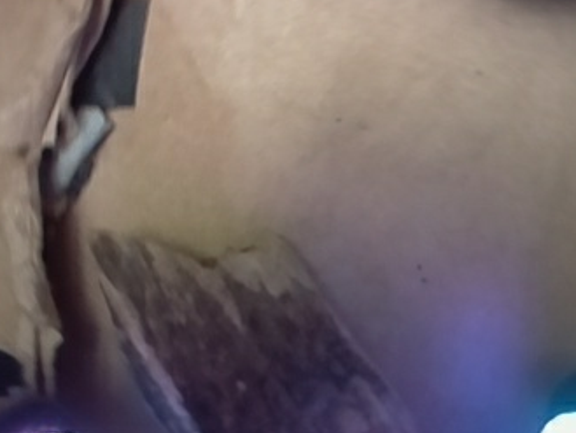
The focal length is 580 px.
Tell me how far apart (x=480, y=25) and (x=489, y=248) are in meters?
0.025

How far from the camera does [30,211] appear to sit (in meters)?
0.069

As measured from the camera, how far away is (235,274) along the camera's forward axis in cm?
6.6

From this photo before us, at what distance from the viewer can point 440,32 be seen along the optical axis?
0.211 ft

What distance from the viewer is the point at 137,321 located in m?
0.061

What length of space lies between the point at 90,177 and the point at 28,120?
0.035 ft

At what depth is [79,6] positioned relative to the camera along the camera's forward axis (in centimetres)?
6.4

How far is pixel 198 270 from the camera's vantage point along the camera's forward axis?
0.065m

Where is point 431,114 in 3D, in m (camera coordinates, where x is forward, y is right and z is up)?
(0.066, 0.016, 0.012)

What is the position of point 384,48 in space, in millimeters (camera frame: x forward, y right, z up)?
(66, 11, 19)

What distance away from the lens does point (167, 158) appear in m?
0.072

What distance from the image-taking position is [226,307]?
0.210ft

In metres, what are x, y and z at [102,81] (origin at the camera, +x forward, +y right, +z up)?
(0.072, -0.023, 0.017)

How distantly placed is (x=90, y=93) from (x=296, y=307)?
0.122 feet

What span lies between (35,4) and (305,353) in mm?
53

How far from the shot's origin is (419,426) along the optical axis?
71mm

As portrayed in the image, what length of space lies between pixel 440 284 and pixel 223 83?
35 mm

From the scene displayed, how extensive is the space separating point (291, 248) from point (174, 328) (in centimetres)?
1.7
